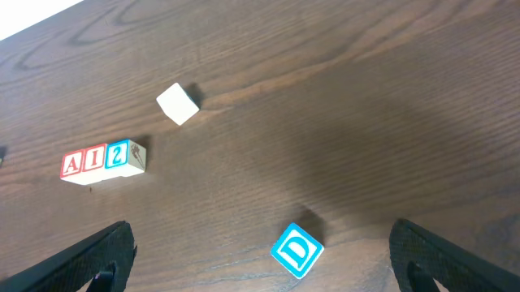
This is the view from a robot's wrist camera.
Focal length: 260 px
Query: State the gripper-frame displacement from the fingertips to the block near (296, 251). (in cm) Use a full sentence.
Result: The move that takes the tool tip to the block near (296, 251), in its own frame, is 2.9 cm to the right, 8.4 cm down and 7.6 cm forward.
